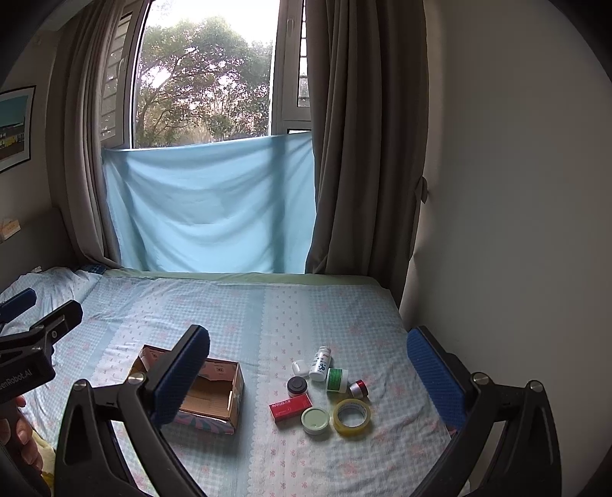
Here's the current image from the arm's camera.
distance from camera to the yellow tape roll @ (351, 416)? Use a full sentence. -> The distance between the lens and the yellow tape roll @ (351, 416) is 0.50 m.
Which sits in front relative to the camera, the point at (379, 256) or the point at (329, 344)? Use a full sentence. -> Between the point at (379, 256) and the point at (329, 344), the lens is nearest to the point at (329, 344).
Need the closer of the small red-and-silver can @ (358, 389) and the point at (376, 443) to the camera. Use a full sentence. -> Of the small red-and-silver can @ (358, 389) and the point at (376, 443), the one in front from the camera's view is the point at (376, 443).
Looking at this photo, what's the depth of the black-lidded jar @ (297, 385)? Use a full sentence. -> The black-lidded jar @ (297, 385) sits 0.55 m from the camera.
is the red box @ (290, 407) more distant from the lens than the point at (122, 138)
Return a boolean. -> False
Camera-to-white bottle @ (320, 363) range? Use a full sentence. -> The range from the camera to the white bottle @ (320, 363) is 0.62 m.
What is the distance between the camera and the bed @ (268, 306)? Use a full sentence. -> The camera depth at the bed @ (268, 306) is 0.88 m.
